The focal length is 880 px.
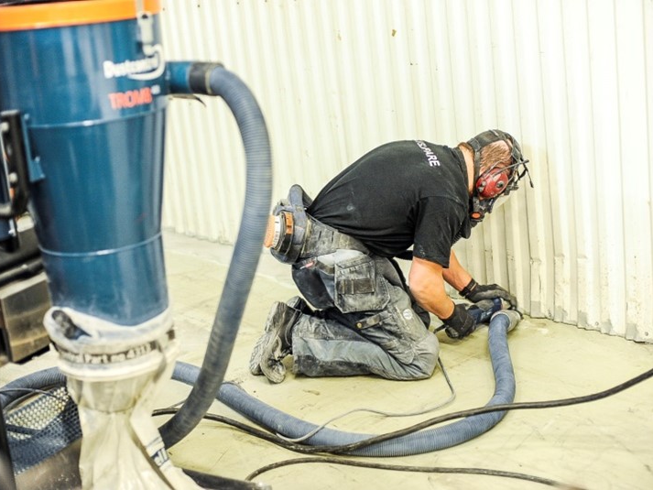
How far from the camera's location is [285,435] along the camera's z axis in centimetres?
322

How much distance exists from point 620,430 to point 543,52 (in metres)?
1.59

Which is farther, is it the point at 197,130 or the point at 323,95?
the point at 197,130

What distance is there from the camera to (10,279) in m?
2.25

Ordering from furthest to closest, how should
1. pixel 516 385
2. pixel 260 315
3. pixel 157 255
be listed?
pixel 260 315 > pixel 516 385 > pixel 157 255

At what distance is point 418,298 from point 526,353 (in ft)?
1.90

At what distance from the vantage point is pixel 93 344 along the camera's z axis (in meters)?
2.12

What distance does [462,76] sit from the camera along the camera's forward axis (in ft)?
13.1

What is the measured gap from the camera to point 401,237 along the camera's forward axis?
3.69m

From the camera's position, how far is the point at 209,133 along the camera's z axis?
5.55 metres

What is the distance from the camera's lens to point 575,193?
3791 mm

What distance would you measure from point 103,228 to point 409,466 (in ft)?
4.62

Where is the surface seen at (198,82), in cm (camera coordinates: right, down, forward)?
(-32, -40, 219)

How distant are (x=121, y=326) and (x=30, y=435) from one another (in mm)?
971

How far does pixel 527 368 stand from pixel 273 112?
2.19m

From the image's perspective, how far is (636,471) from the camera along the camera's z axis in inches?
112

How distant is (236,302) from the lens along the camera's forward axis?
2.21 metres

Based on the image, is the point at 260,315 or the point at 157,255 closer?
the point at 157,255

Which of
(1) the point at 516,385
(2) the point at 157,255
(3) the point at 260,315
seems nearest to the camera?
(2) the point at 157,255

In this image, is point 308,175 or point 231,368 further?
point 308,175

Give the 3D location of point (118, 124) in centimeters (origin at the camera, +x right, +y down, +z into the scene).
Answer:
(-48, -28, 204)

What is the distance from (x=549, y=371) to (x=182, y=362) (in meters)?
1.55

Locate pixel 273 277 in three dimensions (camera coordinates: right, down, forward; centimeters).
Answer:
(-30, 18, 505)
